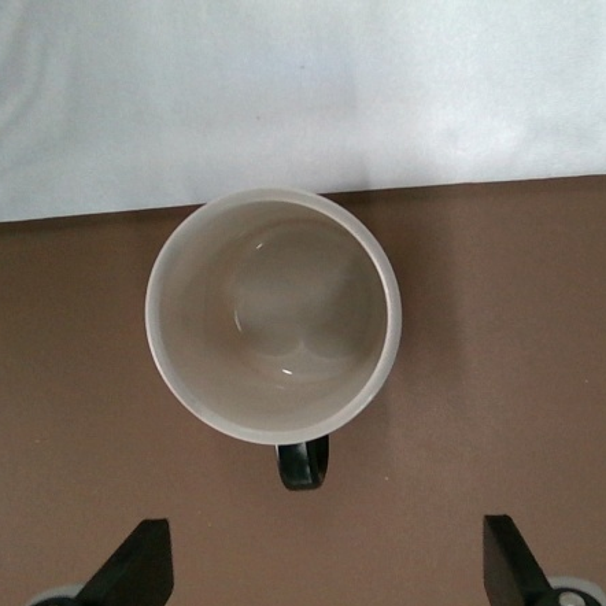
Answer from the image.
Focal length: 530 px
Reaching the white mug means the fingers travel 3.5 centimeters left, 5.6 centimeters up and 12.3 centimeters forward.
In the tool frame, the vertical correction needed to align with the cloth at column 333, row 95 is 16.5 centimeters up.
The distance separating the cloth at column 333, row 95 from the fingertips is 20.5 centimeters.
